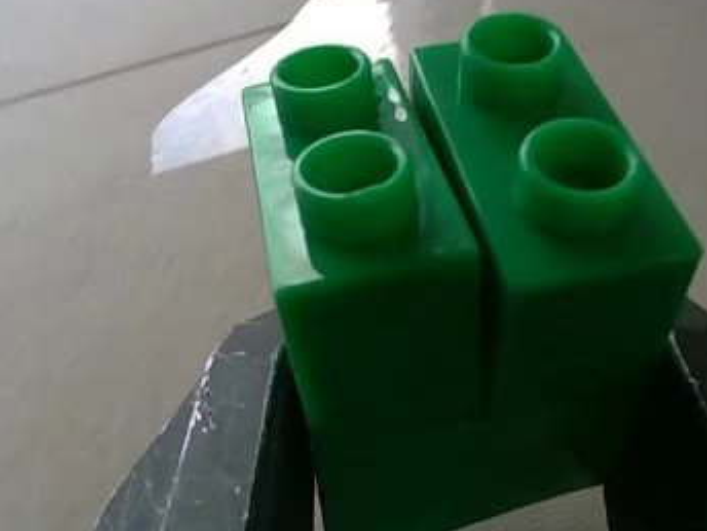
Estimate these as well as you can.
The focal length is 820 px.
> Give the pixel coordinates of a green cube.
column 469, row 272
> Has pixel column 290, row 301 got more than 4.6 inches of space between it and the camera?
no
> Give me the depth of pixel column 278, row 17. Give it in inches. Just the number.
8.2
